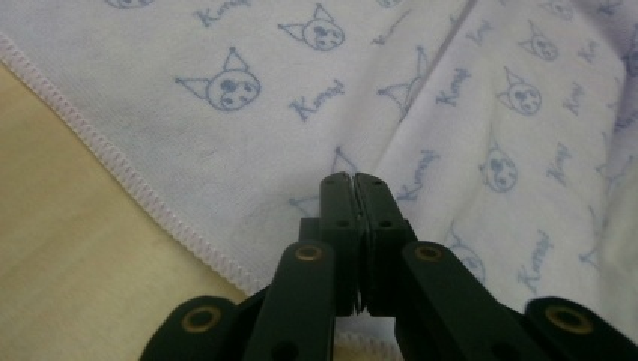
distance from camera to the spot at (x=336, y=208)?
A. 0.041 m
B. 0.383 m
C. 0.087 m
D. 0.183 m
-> C.
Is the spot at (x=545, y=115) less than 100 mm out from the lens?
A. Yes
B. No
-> B.
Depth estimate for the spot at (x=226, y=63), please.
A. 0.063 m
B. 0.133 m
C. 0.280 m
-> B.
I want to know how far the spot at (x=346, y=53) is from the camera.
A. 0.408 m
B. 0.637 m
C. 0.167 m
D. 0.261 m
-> C.
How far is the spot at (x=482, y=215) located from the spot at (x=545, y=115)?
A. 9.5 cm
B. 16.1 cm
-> A.
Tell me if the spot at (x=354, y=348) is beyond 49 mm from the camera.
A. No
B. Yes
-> B.
